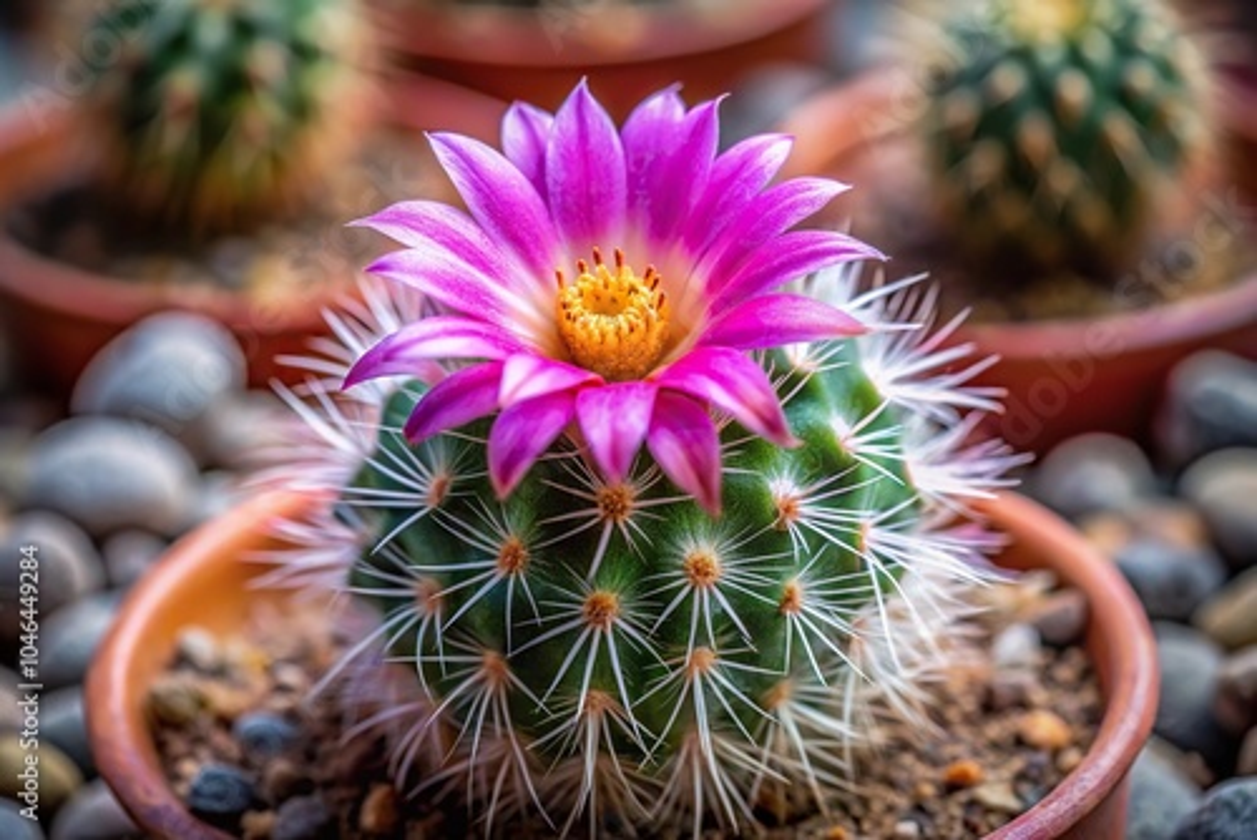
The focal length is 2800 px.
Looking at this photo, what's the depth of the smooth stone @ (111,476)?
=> 0.323 m
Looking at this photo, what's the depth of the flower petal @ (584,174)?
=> 0.242 m
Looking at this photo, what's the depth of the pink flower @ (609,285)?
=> 0.235 m
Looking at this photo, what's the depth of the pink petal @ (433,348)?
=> 0.221 m
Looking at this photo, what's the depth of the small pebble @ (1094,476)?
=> 0.327 m
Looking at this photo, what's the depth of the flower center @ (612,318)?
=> 0.234 m
